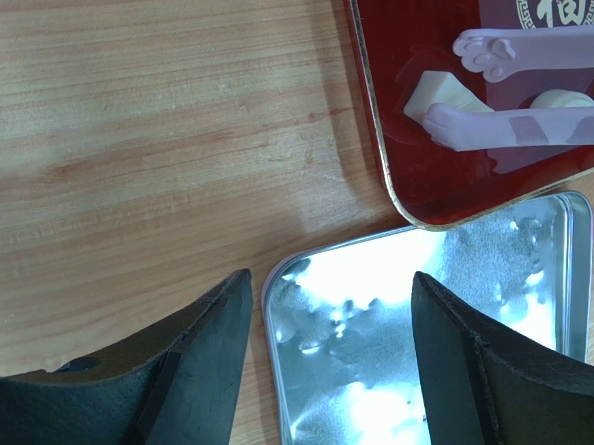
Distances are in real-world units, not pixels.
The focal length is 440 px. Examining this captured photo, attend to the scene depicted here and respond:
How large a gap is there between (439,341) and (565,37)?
11.8cm

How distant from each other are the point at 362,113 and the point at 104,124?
0.321 feet

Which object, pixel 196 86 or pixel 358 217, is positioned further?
pixel 358 217

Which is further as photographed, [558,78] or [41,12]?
[558,78]

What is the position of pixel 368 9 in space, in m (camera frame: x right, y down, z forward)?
(0.029, -0.084, 0.174)

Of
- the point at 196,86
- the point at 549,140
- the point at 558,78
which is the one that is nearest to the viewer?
the point at 549,140

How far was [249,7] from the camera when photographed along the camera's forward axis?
0.534 ft

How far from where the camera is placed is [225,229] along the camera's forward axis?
0.176m

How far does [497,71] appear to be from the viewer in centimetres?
17.3

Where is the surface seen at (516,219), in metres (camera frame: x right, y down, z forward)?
(0.115, -0.001, 0.222)

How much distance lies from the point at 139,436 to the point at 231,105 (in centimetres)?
12.7

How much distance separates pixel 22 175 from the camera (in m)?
0.151

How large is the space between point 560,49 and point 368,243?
0.105 meters

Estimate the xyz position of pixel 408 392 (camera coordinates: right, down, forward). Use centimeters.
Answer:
(5.8, 8.7, 22.1)

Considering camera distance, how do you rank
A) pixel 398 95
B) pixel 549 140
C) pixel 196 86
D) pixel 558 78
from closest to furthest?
pixel 549 140, pixel 196 86, pixel 398 95, pixel 558 78

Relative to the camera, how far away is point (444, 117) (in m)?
0.165

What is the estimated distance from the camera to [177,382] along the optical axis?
0.079 m

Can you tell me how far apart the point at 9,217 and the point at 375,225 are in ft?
0.450

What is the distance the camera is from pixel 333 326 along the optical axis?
0.199 m

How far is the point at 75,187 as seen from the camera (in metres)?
0.157

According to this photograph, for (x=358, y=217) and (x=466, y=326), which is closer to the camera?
(x=466, y=326)

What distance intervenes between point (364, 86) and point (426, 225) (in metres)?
0.062

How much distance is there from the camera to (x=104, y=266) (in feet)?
0.541
